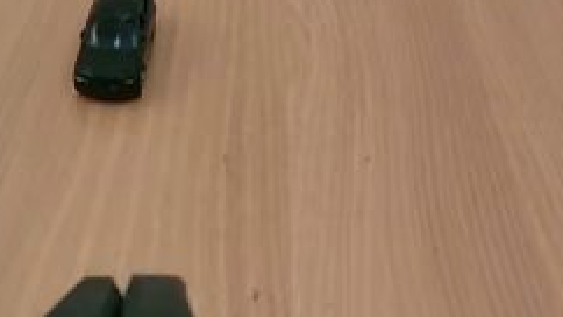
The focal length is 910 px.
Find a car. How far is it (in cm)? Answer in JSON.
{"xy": [124, 15], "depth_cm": 37.9}
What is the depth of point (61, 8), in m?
0.420
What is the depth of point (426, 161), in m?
0.338
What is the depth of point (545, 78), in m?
0.384
